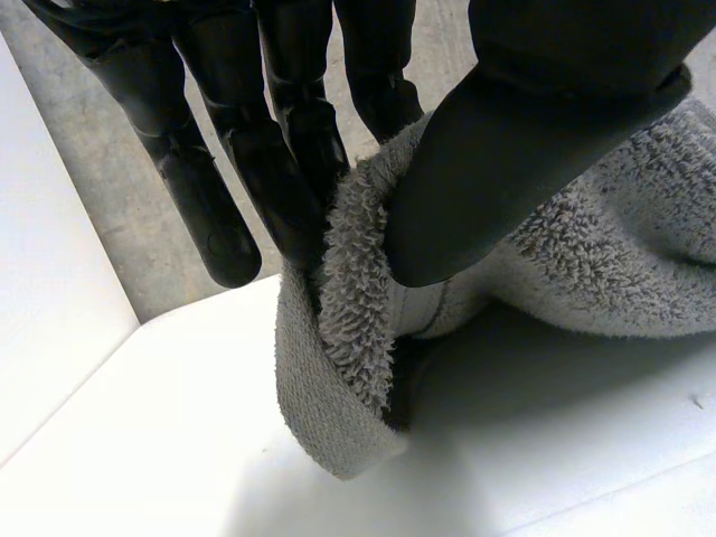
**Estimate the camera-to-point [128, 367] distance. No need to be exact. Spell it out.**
Forty-eight centimetres

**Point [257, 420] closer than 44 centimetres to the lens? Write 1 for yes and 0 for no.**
1

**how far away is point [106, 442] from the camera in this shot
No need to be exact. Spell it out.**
Thirty-four centimetres

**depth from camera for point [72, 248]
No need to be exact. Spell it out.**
Fifty-six centimetres

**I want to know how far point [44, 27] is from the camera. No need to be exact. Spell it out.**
Fifty-six centimetres

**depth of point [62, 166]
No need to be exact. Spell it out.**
Fifty-nine centimetres

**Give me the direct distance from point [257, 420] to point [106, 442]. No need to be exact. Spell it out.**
Thirteen centimetres

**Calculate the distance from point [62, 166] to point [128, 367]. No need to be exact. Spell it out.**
Thirty-one centimetres

